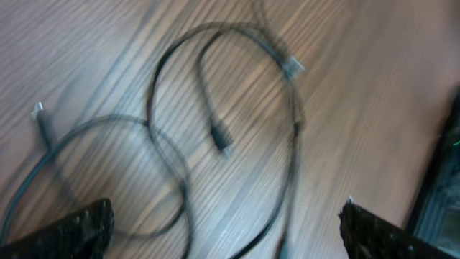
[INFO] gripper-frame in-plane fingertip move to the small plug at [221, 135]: left: 0.4 inches and down: 1.7 inches
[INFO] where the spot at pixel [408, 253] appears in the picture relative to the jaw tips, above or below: below
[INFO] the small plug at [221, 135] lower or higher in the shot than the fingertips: higher
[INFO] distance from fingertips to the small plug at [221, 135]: 6.2 inches
